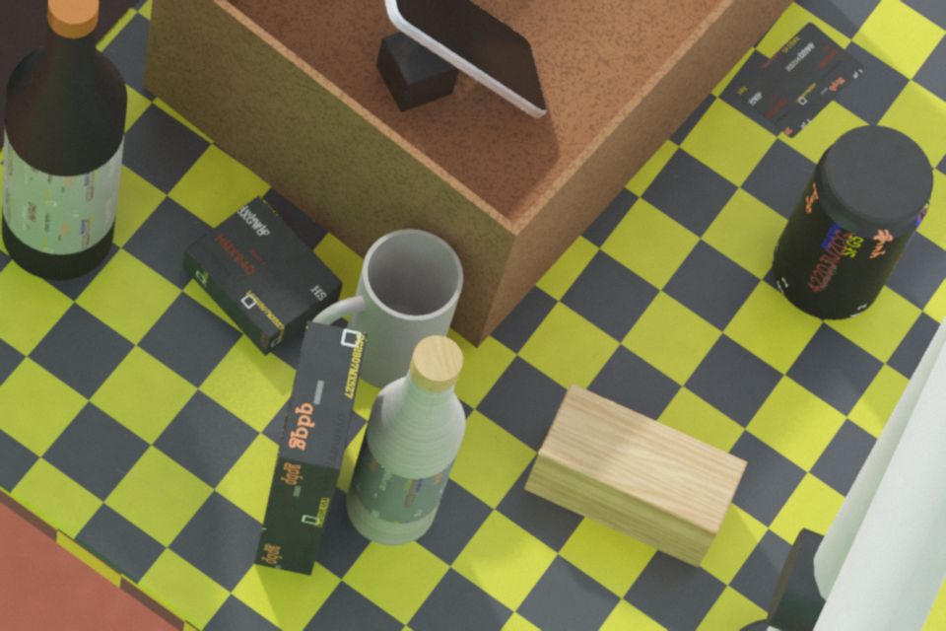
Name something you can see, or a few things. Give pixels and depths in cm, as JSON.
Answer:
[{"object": "cube", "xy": [414, 72], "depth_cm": 225.3}, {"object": "box", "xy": [310, 448], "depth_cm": 197.2}]

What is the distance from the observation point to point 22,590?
309.5 centimetres

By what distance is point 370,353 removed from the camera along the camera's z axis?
2.156m

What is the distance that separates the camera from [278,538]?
81.90 inches

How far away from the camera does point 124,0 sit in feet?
10.621

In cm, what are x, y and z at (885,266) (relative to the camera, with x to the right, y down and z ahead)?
(27.8, -3.3, 219.6)

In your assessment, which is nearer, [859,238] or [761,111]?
[859,238]

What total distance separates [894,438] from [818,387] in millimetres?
415

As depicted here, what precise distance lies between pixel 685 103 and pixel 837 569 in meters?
0.464

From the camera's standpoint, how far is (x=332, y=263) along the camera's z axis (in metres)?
2.229

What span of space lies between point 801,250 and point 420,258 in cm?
26.4

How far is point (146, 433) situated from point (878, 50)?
61.7 cm

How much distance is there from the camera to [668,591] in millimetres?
2161

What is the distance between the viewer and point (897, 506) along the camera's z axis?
1.619 m

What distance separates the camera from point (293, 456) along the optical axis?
6.456 feet

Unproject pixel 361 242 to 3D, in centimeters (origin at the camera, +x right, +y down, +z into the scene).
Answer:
(-7.6, -5.0, 221.7)

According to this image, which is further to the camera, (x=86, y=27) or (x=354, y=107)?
(x=354, y=107)

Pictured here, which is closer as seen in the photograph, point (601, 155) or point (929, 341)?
point (601, 155)
